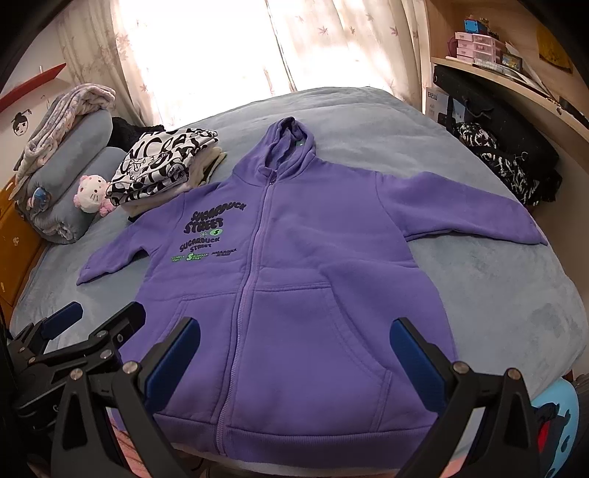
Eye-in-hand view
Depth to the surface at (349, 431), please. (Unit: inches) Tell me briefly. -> 6.2 inches from the camera.
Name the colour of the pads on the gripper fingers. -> Dark blue
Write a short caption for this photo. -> Hoodie laid out on a bed
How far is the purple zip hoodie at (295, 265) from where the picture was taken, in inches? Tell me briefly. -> Maybe 13.0 inches.
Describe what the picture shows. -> A purple zip-up hoodie is spread out on a grey-covered bed in front of a curtained window, with folded clothes and grey bedding to the left, a cluttered shelf to the right and black robot grippers in the foreground.
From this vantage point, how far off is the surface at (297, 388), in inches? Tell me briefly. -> About 8.1 inches from the camera.
